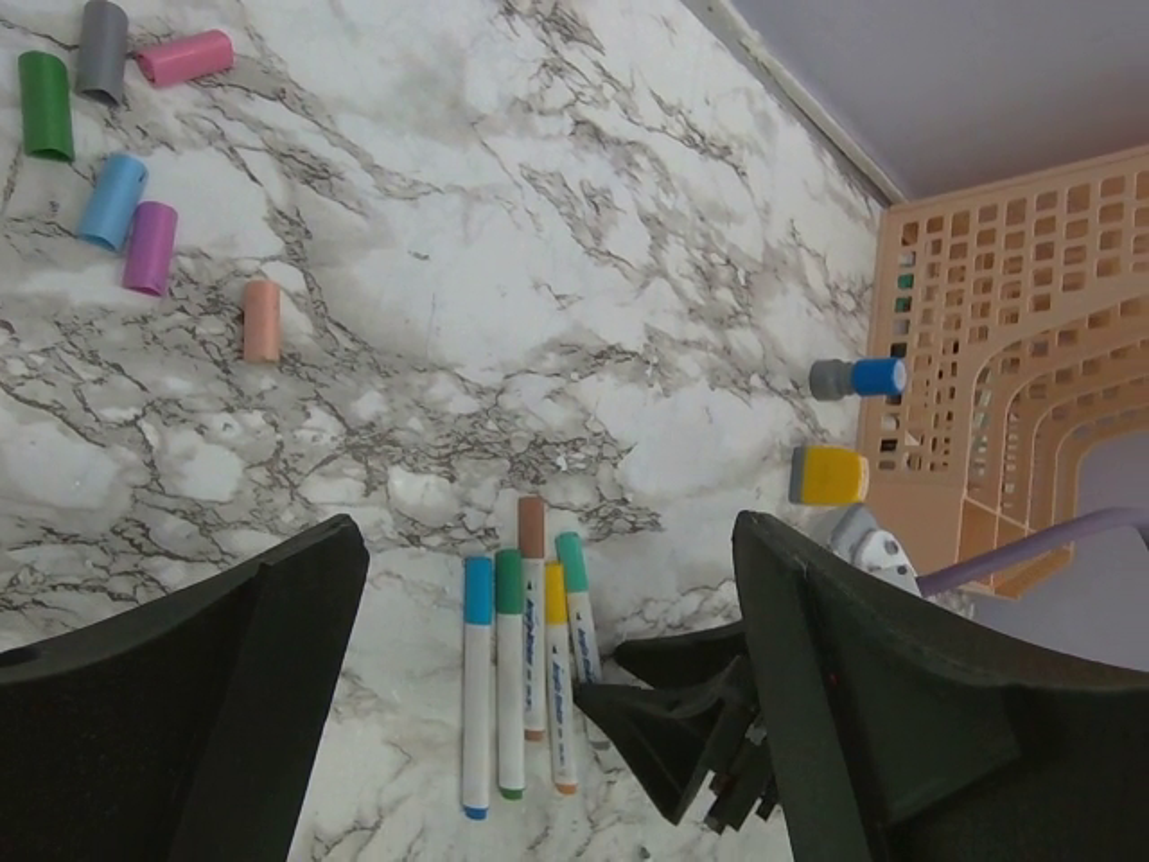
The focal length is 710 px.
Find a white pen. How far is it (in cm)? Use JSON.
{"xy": [476, 570], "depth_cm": 33.1}
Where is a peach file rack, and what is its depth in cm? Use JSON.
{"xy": [1011, 291], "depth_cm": 54.0}
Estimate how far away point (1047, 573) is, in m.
0.743
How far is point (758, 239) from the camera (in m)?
0.497
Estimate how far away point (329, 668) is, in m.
0.128
